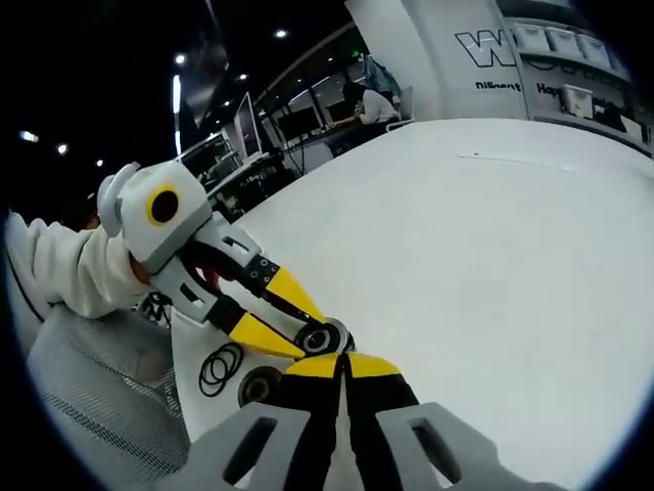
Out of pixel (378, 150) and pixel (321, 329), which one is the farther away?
pixel (378, 150)
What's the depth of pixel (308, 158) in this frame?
about 218.5 centimeters
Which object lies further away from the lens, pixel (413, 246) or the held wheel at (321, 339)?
pixel (413, 246)
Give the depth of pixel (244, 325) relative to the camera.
about 12.3 centimeters
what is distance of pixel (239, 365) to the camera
about 15.9 centimeters
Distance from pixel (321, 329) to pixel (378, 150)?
about 57.7 centimeters
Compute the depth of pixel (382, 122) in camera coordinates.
about 182.9 centimeters
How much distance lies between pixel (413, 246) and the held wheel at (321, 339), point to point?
about 12.6 centimeters
